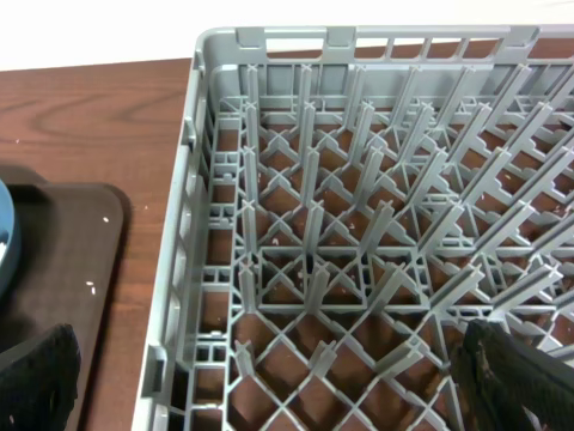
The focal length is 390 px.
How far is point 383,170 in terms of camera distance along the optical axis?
0.420 meters

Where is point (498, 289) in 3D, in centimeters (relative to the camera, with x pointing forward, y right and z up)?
(34.7, 18.2, -6.4)

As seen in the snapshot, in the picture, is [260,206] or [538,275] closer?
[538,275]

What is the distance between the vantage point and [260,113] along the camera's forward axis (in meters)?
0.448

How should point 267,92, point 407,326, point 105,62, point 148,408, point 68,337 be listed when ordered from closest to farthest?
1. point 68,337
2. point 148,408
3. point 407,326
4. point 267,92
5. point 105,62

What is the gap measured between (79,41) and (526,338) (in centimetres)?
58.5

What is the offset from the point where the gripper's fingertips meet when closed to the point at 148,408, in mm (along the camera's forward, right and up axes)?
(116, -71, -73)

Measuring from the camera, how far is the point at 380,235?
0.331 meters

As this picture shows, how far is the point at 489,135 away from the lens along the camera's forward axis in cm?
45.5

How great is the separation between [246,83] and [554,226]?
13.24 inches

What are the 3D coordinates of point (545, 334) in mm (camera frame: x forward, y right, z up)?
(318, 203, -94)

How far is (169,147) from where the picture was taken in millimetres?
439

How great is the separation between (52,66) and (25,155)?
157 millimetres

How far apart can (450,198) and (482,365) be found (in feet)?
1.115

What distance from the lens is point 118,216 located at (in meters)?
0.381

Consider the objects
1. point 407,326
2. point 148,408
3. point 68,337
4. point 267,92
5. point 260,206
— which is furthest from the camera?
point 267,92

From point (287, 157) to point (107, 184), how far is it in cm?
19.8

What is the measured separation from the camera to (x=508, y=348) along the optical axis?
8.0 centimetres

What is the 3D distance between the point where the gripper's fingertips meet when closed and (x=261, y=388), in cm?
23.3

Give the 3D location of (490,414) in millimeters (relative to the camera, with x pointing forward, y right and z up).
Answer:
(83, 42, -41)

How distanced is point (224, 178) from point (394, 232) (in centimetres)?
17.5

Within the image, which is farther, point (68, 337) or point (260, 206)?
point (260, 206)

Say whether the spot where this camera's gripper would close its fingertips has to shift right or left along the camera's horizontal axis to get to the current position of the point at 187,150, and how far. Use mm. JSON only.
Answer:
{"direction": "left", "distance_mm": 75}

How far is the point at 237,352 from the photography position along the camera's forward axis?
0.287m

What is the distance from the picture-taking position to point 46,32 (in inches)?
18.21

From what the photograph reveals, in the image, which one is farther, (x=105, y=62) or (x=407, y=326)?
(x=105, y=62)

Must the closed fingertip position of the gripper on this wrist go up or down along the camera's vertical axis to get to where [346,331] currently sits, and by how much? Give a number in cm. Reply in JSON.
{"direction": "down", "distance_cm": 6.0}
